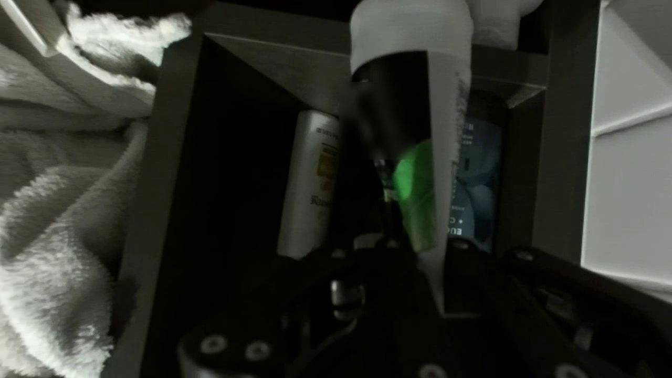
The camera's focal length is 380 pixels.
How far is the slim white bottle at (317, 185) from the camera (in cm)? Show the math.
Real span ≈ 3.7 cm
Edges: (287, 181), (334, 188)
Span in pixels = √((334 − 287)² + (188 − 181)²) = 48 px
Distance = focal length × real span ÷ span in pixels = 380 × 3.7 ÷ 48 = 29.3 cm
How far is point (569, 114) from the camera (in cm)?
19.9
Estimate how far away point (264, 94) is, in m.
0.261
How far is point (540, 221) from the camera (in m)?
0.199
